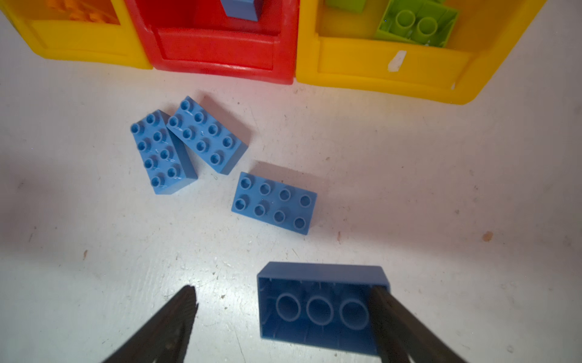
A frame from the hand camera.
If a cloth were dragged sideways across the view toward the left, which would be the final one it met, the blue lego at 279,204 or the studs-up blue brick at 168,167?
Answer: the studs-up blue brick
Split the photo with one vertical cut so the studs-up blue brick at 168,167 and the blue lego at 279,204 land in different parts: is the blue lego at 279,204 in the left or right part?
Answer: right
